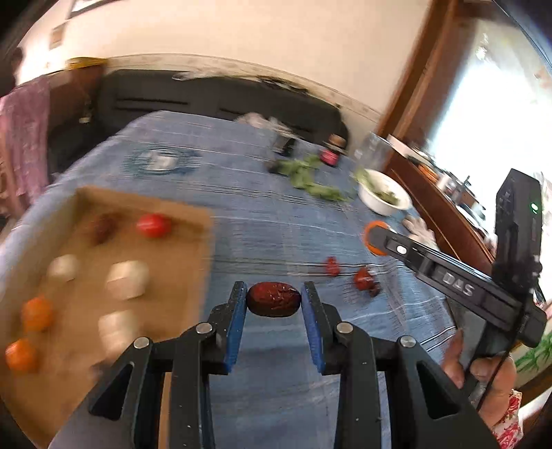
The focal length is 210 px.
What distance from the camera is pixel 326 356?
6.7cm

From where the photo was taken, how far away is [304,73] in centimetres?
119.7

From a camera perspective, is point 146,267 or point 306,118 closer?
point 146,267

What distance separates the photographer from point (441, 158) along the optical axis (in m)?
0.915

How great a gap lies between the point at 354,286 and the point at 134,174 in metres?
0.393

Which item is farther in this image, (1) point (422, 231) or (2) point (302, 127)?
(2) point (302, 127)

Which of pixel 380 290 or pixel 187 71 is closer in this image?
pixel 380 290

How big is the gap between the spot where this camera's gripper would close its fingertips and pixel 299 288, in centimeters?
12.6

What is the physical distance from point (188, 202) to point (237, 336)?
0.252 meters

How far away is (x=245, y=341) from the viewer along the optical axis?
18.2cm

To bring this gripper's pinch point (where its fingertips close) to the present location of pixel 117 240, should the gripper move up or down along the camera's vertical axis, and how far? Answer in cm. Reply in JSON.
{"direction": "up", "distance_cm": 2.4}

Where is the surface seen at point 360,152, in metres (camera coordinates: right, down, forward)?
(0.253, -0.232, 0.558)

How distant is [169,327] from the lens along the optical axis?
160 mm

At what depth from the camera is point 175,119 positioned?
1.664ft

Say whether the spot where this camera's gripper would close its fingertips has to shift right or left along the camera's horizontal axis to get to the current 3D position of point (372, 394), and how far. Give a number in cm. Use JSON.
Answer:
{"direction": "right", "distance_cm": 2.9}

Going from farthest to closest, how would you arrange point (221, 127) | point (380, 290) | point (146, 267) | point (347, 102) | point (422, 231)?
point (347, 102), point (221, 127), point (422, 231), point (380, 290), point (146, 267)

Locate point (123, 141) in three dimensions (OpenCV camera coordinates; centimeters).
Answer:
(-34.0, -20.4, 35.6)

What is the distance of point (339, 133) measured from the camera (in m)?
1.271

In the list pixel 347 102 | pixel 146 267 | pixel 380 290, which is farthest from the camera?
pixel 347 102

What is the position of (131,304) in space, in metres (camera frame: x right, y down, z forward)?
(-0.136, 0.069, 0.159)

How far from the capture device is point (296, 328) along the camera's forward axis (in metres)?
0.209

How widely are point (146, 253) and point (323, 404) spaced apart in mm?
243

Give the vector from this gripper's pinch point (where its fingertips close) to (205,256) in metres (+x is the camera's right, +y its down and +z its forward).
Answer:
(-0.066, -0.011, 0.065)

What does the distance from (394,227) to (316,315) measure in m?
0.449

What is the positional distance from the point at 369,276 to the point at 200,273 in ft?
0.720

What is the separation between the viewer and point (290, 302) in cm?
11.5

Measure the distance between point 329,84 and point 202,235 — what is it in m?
1.558
